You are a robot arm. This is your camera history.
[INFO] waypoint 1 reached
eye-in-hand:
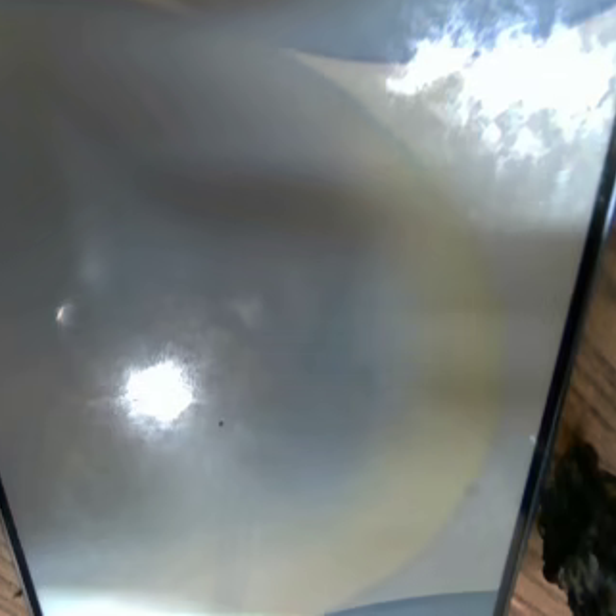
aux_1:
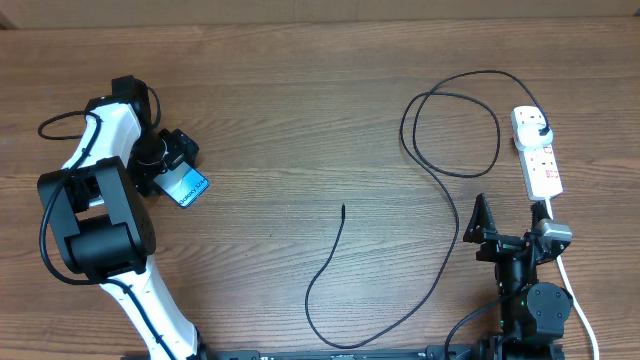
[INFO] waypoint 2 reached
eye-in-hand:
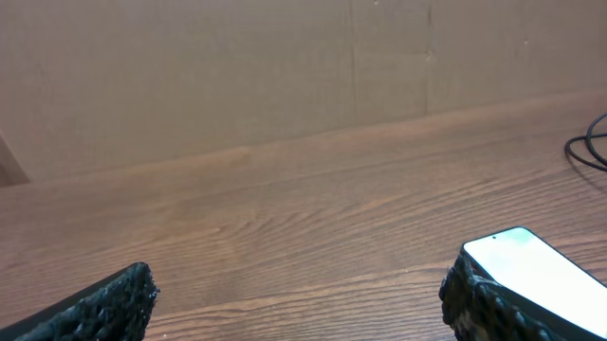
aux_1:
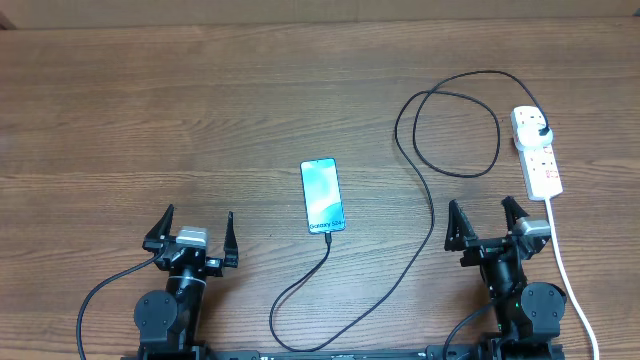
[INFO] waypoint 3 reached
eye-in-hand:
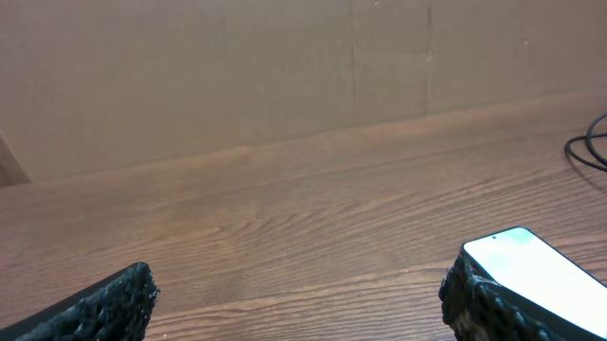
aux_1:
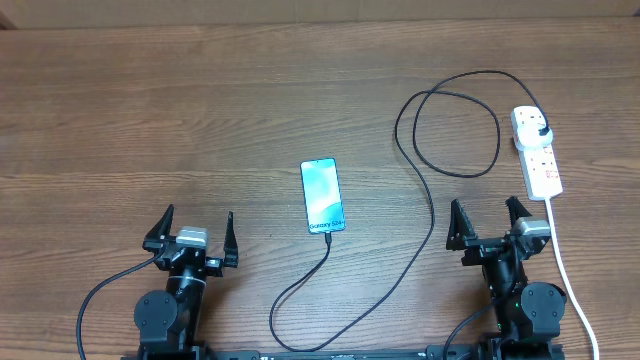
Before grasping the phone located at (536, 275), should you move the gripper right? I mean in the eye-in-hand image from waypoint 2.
yes
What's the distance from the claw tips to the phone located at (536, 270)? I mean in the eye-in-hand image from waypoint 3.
27.7 cm
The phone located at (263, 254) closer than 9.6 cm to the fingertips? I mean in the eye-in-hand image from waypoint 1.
yes
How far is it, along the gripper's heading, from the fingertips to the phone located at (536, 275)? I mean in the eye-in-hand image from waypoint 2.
13.0 cm
